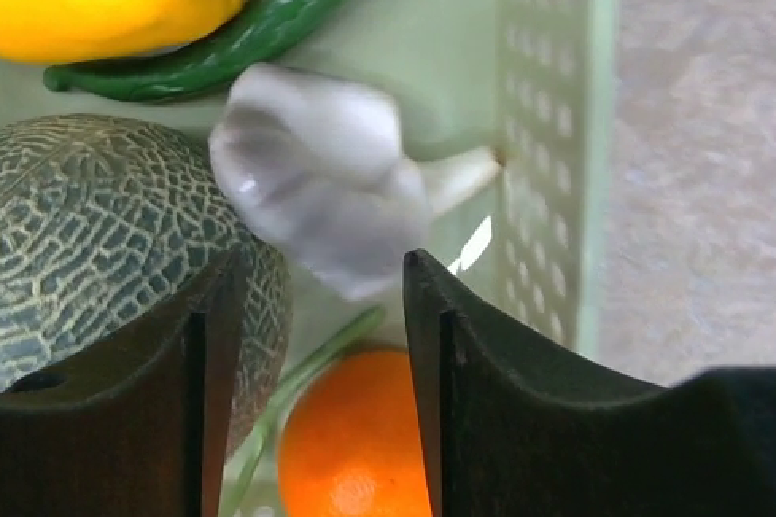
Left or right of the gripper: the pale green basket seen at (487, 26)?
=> right
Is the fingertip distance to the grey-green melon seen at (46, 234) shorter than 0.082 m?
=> yes
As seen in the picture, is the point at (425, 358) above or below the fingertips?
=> below
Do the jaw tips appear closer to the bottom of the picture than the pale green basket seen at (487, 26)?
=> yes
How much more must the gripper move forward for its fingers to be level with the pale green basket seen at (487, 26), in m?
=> 0.095 m
